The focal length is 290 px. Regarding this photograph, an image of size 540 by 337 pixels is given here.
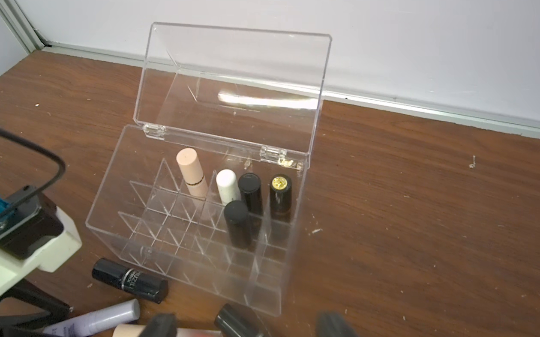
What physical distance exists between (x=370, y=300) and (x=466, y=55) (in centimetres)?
28.5

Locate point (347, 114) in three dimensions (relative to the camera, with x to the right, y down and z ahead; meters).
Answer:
(0.107, -0.073, 0.432)

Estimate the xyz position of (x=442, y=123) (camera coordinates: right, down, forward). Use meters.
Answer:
(0.226, -0.057, 0.420)

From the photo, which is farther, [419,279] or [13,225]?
[419,279]

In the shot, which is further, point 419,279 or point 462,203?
point 462,203

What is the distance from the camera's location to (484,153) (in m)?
0.39

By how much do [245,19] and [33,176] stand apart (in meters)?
0.38

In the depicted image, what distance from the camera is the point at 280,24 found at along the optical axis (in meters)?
0.40

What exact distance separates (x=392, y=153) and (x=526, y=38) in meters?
0.17

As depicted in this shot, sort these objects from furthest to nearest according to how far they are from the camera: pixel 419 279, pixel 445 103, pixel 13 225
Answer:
pixel 445 103 > pixel 419 279 > pixel 13 225

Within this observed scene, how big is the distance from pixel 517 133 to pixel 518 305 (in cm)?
21.6

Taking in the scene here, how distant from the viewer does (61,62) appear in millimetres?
560

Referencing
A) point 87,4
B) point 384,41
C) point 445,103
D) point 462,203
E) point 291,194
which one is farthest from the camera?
point 87,4

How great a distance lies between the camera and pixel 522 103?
383 millimetres

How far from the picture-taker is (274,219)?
271 mm

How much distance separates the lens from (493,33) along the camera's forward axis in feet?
1.12

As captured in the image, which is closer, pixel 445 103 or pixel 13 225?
pixel 13 225

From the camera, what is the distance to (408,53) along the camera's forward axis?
38.4 cm

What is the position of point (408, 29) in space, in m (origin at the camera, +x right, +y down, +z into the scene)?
(0.160, -0.154, 0.362)

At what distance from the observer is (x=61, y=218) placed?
18.5cm

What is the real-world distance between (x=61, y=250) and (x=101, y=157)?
0.25m

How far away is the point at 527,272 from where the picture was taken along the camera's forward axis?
29.9 cm

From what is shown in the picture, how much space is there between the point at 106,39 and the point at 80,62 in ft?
0.31
